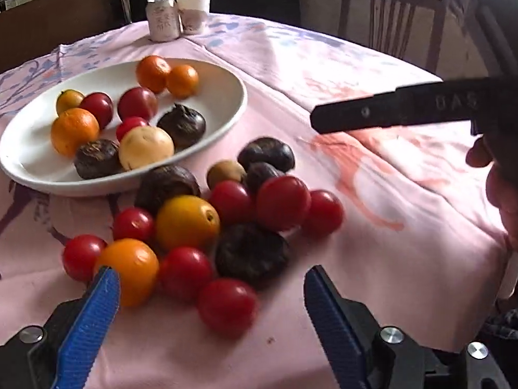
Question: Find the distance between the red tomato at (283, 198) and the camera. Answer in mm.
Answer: 169mm or so.

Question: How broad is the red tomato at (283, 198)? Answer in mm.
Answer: My estimate is 30mm.

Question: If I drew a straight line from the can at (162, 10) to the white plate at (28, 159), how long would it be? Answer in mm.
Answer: roughly 434mm

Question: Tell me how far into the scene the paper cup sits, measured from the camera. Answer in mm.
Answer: The paper cup sits about 570mm away.

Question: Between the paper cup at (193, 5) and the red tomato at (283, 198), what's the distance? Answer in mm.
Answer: Somewhere around 555mm.

